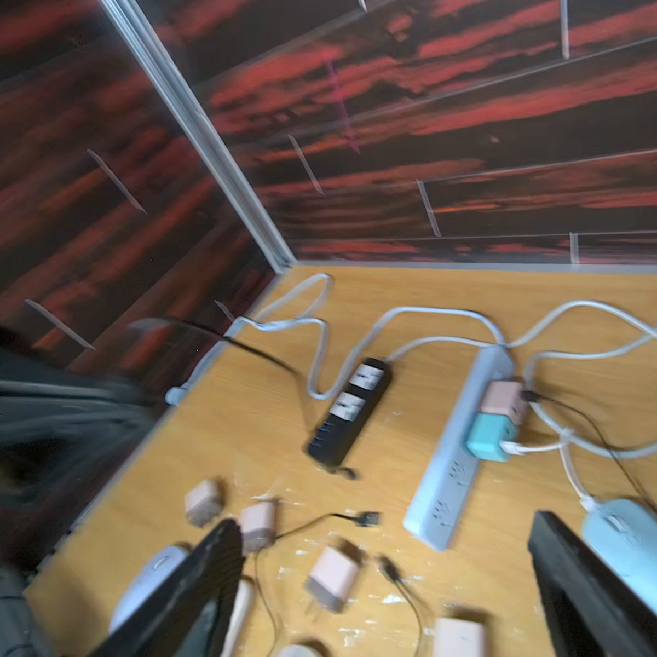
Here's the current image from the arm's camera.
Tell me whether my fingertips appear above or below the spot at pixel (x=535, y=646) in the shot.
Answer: Above.
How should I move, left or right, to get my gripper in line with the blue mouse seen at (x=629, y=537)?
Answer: Right.
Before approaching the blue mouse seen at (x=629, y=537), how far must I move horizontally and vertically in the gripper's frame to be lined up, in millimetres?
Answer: Right by 205 millimetres; down by 193 millimetres.
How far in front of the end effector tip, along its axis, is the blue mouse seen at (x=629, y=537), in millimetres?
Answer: 137 millimetres.
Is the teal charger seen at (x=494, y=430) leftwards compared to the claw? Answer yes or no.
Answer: No.
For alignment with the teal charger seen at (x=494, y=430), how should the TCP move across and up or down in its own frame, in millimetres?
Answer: Right by 116 millimetres; down by 170 millimetres.
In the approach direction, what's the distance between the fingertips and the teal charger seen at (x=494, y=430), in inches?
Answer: 9.1 inches.
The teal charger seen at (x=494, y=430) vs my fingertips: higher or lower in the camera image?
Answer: Higher.
